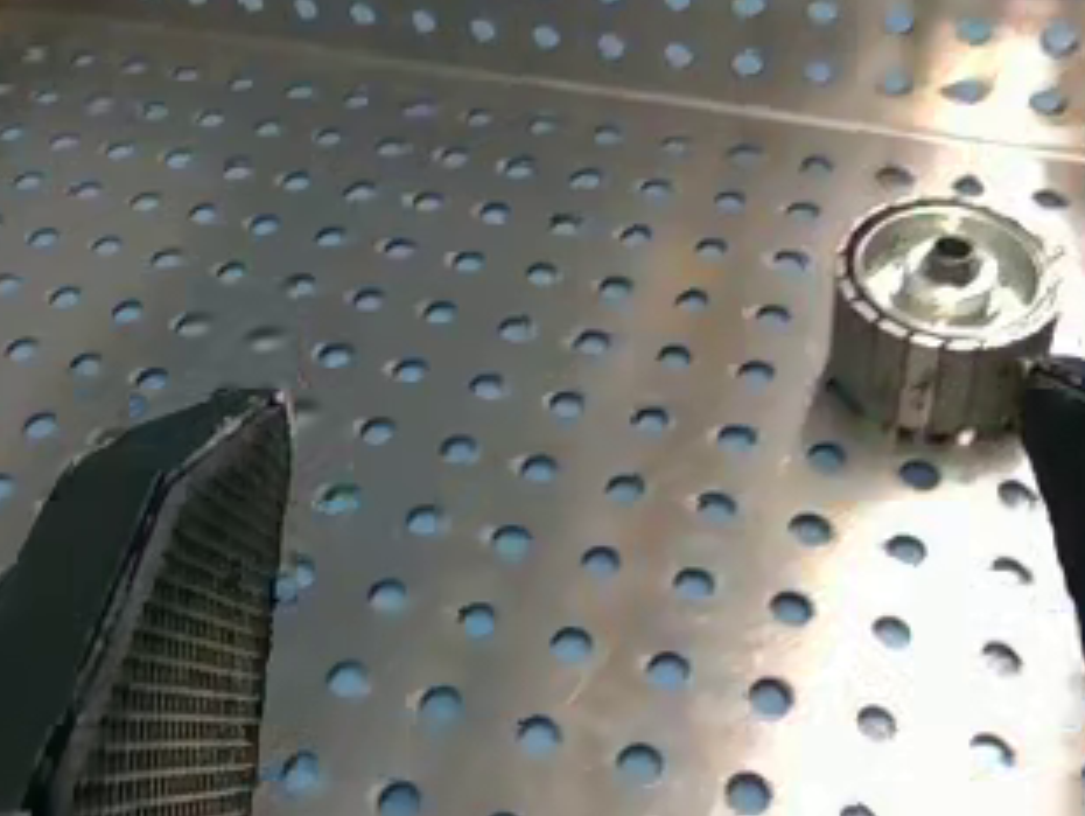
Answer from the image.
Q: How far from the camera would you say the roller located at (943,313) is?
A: Somewhere near 21.3 cm.
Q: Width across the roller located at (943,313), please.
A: Somewhere near 3.3 cm.
